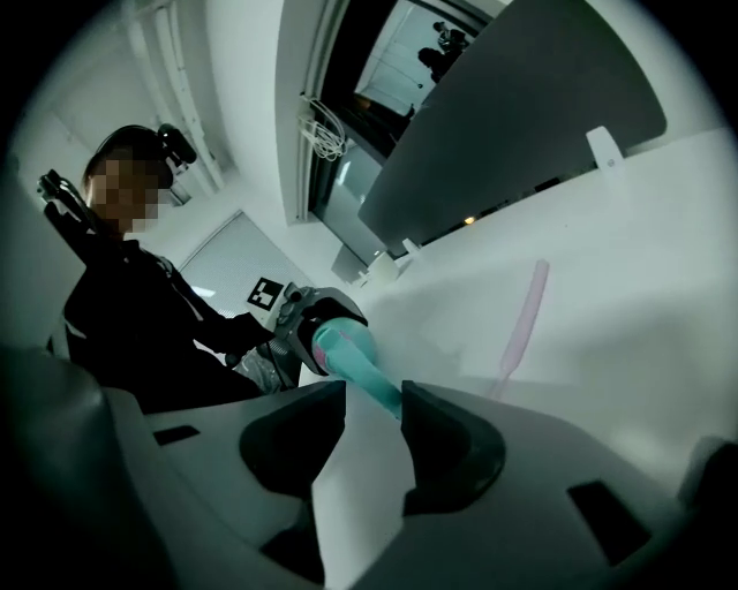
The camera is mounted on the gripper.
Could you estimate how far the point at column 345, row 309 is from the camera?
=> 0.265 m
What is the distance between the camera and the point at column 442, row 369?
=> 0.153 m
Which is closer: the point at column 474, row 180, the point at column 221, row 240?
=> the point at column 474, row 180
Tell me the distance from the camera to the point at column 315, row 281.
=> 1.925 m
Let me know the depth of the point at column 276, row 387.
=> 1.470 m
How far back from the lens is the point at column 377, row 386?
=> 0.094 m
